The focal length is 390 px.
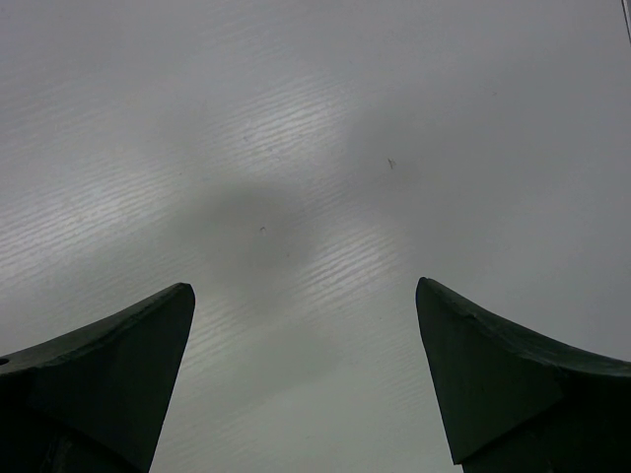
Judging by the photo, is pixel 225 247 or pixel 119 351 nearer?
pixel 119 351

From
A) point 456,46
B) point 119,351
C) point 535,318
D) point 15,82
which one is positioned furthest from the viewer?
point 535,318

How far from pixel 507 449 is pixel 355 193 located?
18.2 centimetres

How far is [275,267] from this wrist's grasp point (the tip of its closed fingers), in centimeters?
9.6

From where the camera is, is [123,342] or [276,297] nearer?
[123,342]

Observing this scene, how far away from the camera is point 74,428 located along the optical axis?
0.253 feet

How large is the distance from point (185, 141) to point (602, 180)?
0.289 meters

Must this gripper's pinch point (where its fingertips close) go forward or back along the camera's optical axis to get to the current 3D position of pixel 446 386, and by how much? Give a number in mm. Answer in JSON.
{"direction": "back", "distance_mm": 32}

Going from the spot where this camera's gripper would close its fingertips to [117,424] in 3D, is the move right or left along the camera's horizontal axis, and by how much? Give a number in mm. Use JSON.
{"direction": "left", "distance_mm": 43}

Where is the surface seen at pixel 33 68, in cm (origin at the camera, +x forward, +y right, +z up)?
(20.1, -14.9, 8.9)

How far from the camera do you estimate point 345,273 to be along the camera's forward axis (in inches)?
9.95

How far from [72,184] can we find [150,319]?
0.144 m

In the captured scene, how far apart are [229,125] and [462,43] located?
0.511 ft

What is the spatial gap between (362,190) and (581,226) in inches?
6.70

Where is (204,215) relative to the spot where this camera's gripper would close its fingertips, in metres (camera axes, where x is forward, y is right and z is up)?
(0.081, -0.061, 0.033)

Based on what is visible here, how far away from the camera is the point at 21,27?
0.197 meters

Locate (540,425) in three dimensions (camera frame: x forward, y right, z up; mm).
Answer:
(66, 39, -32)

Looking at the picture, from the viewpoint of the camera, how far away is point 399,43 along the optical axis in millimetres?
237

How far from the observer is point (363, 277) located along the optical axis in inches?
10.06

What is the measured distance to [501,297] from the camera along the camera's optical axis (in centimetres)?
27.8

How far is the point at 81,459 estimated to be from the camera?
80 millimetres

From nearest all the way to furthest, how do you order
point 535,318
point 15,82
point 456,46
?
point 15,82 < point 456,46 < point 535,318

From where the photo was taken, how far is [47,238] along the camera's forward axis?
215mm

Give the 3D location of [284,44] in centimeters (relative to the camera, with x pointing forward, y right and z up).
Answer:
(22.4, -1.9, 11.2)

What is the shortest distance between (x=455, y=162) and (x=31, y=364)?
0.244 metres

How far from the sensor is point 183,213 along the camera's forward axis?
0.747ft

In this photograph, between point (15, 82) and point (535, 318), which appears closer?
point (15, 82)
